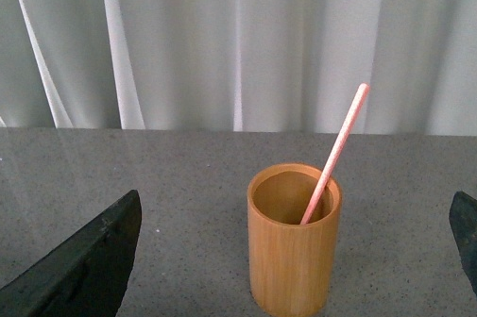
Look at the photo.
1. Is the separation between the slim pink chopstick seen at x=363, y=91 and the tool tip below 41 cm?
yes
